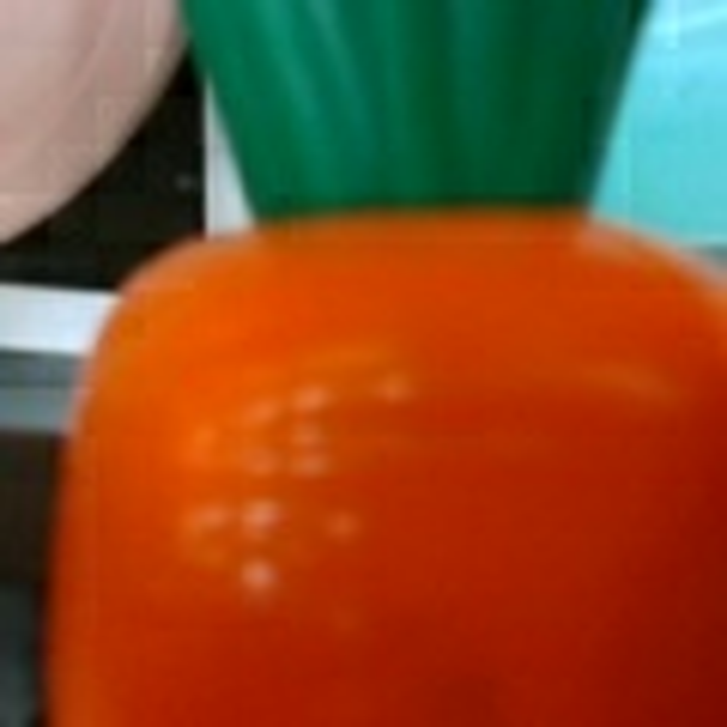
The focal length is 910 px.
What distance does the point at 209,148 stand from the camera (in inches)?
6.92

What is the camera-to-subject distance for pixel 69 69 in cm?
16.8

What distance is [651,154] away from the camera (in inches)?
7.10

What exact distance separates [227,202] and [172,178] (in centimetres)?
1.1

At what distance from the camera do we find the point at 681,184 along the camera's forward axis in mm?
174

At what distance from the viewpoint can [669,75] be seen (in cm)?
18.9

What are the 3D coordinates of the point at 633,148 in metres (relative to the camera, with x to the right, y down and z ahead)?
(0.047, -0.048, 0.181)

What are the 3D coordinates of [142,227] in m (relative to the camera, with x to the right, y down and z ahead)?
(-0.048, -0.032, 0.178)

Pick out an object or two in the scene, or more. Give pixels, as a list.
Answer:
- carrot [378, 487]

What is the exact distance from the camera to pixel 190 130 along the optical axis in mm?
175

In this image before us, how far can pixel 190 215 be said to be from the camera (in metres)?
0.176

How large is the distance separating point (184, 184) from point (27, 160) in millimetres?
27

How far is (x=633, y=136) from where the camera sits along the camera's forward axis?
184 millimetres

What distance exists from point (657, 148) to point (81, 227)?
11.3cm
